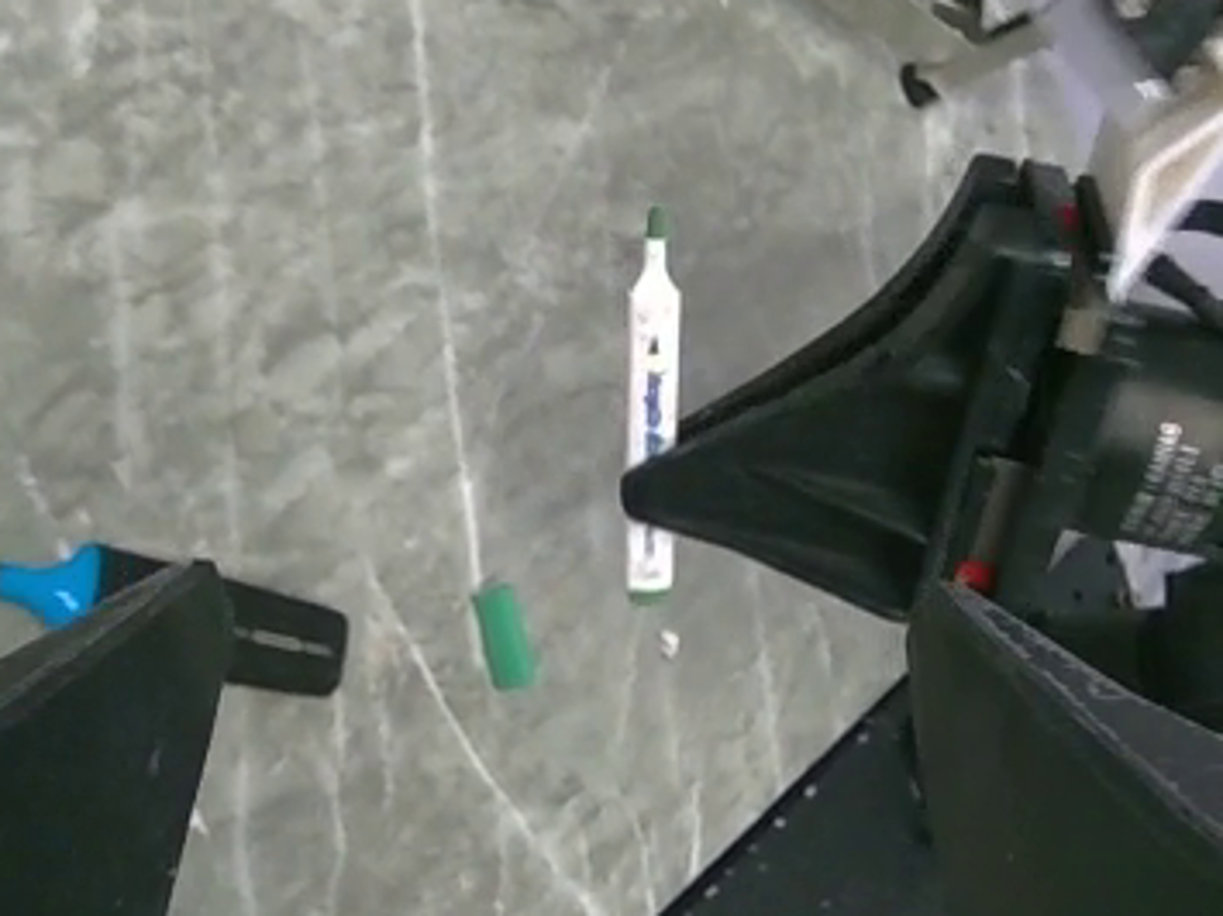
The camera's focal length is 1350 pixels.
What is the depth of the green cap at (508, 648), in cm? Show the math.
Actual size ≈ 3.2 cm
Endpoints: (492, 583), (518, 686)
Apparent size = √((518 − 492)² + (686 − 583)²) = 106 px
Distance = focal length × actual size ÷ apparent size = 1350 × 3.2 ÷ 106 = 40.8 cm
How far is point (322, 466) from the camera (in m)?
0.383
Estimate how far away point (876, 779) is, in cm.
52.2
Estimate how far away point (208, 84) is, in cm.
38.1
